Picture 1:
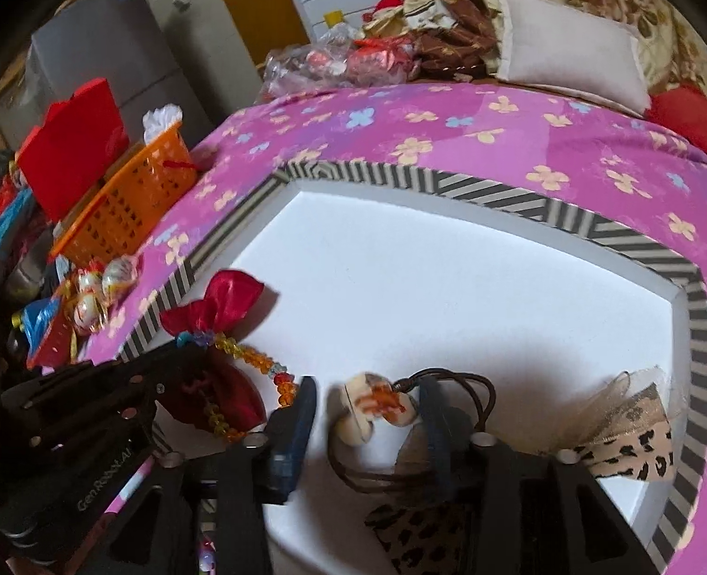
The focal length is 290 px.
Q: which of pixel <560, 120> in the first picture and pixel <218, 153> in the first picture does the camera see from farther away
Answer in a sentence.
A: Seen from the camera, of pixel <560, 120> in the first picture and pixel <218, 153> in the first picture the further one is pixel <218, 153> in the first picture.
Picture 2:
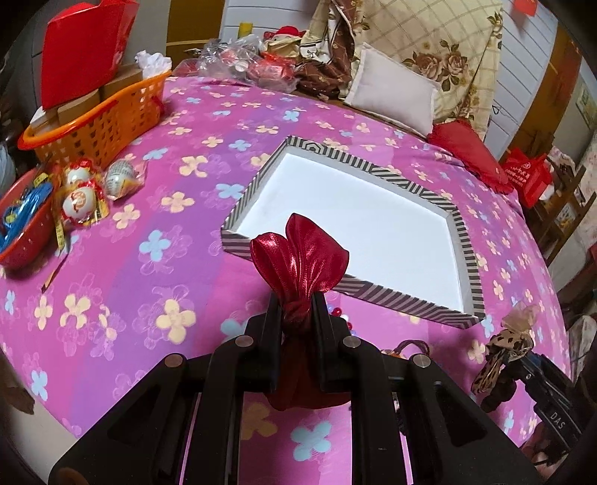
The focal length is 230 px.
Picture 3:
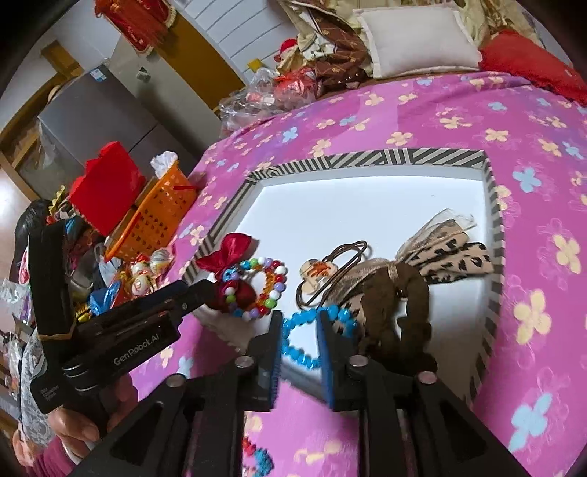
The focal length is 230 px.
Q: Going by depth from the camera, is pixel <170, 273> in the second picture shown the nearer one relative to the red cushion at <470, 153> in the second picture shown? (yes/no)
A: Yes.
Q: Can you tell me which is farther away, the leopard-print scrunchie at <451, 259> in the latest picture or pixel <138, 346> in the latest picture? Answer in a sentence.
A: Between pixel <138, 346> in the latest picture and the leopard-print scrunchie at <451, 259> in the latest picture, the one that lies farther from the camera is the leopard-print scrunchie at <451, 259> in the latest picture.
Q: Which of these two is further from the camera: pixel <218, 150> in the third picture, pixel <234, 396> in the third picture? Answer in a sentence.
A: Measured from the camera, the farther of pixel <218, 150> in the third picture and pixel <234, 396> in the third picture is pixel <218, 150> in the third picture.
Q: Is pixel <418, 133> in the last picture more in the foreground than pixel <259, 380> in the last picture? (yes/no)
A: No.
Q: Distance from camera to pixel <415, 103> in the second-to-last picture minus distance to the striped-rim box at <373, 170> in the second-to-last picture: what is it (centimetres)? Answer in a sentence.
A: Pixel <415, 103> in the second-to-last picture is more remote from the camera than the striped-rim box at <373, 170> in the second-to-last picture by 40 cm.
